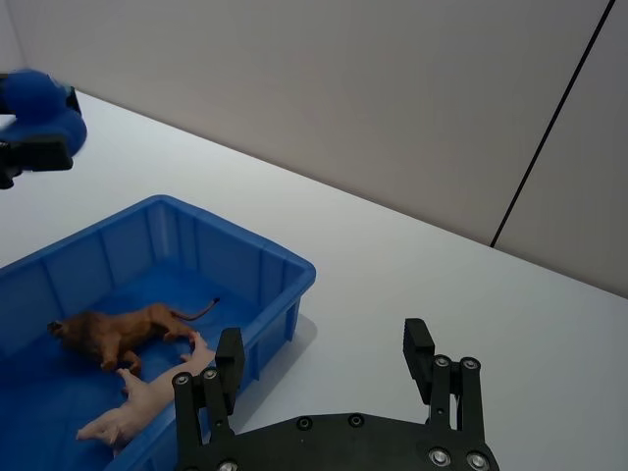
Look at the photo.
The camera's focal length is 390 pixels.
The z-distance from the camera to the point at 460,327 is thirty-seven centimetres.
In the depth comparison of the point at 235,361 and the point at 516,183, the closer one is the point at 235,361.
In this photo, of the point at 594,112 and the point at 231,171, the one closer to the camera is the point at 594,112.
